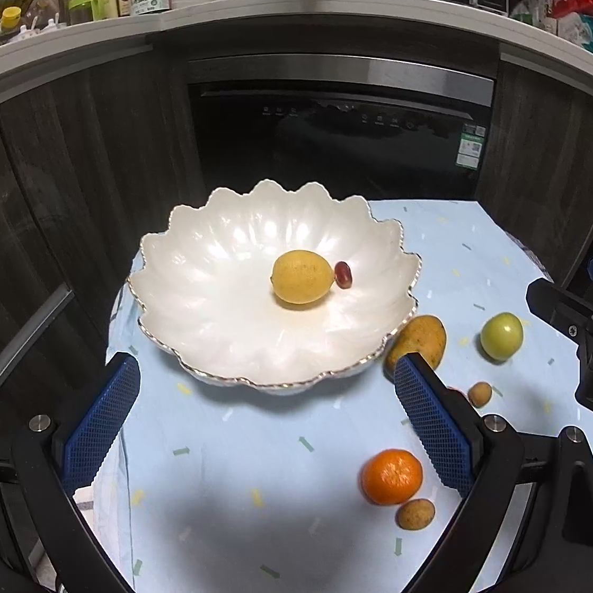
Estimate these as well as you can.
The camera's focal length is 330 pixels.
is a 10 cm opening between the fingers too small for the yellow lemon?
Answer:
no
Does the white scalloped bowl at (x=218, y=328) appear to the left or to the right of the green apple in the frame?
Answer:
left
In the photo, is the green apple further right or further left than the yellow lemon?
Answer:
right
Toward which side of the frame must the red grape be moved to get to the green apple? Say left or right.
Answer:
right
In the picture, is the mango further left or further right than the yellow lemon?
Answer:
right
